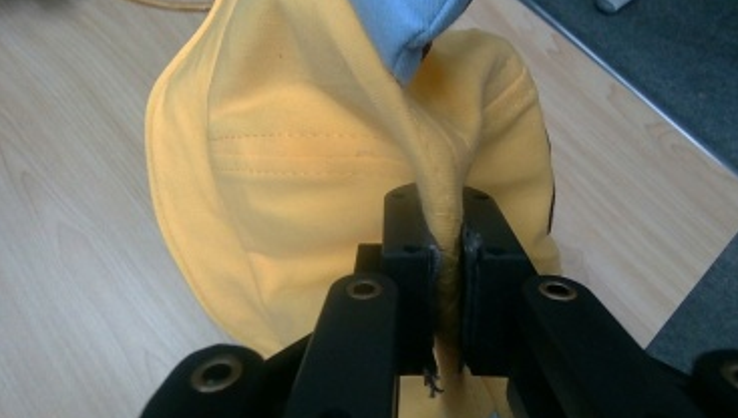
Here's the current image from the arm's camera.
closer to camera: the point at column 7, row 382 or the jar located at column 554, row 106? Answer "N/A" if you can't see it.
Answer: N/A
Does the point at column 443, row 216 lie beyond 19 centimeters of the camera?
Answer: no
